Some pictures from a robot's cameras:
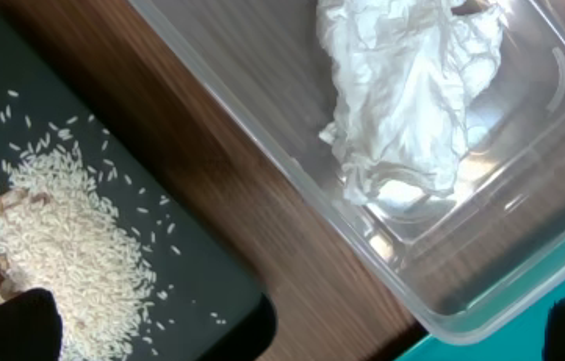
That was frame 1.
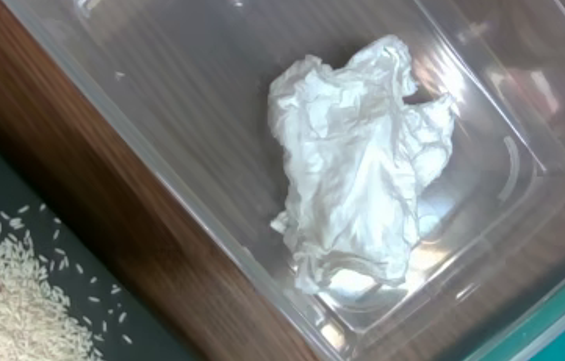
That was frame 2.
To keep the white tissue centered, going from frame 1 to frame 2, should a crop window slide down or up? down
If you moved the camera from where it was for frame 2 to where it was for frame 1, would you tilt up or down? down
